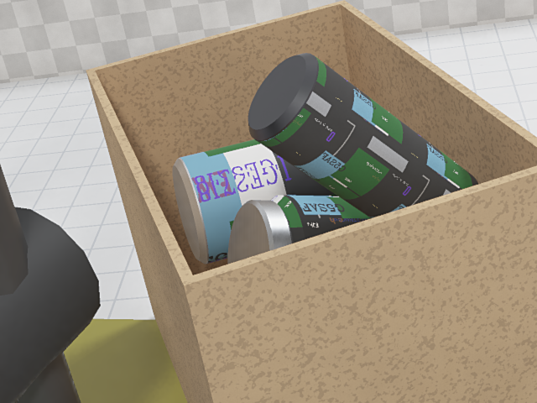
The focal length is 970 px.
Determine whether point <113, 143> is positioned at a distance of less than 100 centimeters from the camera.
Answer:
yep
Is the camera more than 90 centimeters away from the can at <348, 140>?
Answer:
nope
How far into the scene is point <451, 248>, counting from the camera in cm? Tell me briefly.
Answer:
Approximately 48.0 centimeters.
